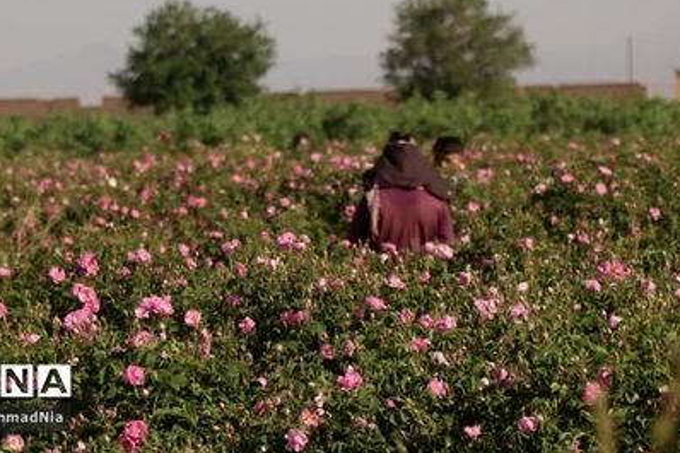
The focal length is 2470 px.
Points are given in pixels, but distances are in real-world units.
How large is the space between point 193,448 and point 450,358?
1.21m

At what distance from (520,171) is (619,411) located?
15.2 meters

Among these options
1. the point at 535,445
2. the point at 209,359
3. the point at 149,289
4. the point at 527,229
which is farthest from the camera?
the point at 527,229

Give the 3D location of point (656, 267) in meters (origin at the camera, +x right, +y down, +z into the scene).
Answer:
(2.06, 0.27, 16.11)

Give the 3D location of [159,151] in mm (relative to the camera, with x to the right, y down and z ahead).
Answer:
(-2577, -1075, 35368)

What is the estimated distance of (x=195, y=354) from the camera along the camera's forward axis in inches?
421

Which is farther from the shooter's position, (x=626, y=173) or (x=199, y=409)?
(x=626, y=173)

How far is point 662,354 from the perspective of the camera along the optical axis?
935 cm

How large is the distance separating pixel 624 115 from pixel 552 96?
316 cm

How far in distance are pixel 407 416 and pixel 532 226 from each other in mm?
10111

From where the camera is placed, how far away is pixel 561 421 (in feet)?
28.2

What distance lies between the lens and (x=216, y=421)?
387 inches

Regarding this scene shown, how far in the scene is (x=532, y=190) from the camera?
69.6 ft

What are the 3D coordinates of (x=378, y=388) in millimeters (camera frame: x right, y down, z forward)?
(148, 624, 9516)

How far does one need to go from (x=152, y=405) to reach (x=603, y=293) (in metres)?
2.94

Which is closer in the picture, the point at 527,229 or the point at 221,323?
the point at 221,323

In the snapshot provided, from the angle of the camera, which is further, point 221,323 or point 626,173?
point 626,173

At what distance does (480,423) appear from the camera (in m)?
8.88

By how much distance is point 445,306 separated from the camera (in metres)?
11.6

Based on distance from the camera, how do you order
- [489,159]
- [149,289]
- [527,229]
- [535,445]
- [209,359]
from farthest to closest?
[489,159] > [527,229] > [149,289] > [209,359] > [535,445]

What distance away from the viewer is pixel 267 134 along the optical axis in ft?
150

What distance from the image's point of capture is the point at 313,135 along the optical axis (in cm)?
4620

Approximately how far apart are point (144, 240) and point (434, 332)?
627 centimetres
